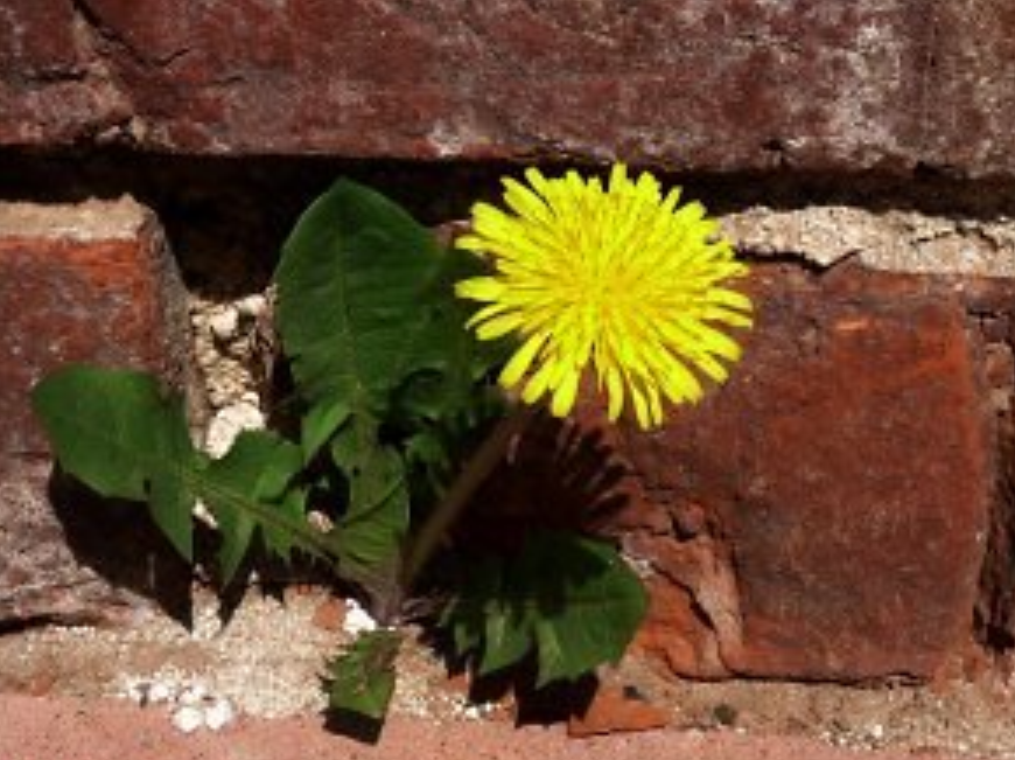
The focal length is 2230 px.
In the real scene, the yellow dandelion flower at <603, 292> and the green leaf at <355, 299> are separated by 4.5 centimeters, point to point.
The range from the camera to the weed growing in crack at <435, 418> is 31.7 centimeters.
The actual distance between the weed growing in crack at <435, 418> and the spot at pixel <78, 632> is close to 6.5 centimeters.
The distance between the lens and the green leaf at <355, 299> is 30.9 centimeters.
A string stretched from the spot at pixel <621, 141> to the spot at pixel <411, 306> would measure 3.8 centimeters.
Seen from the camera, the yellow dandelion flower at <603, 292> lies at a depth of 27.7 centimeters.
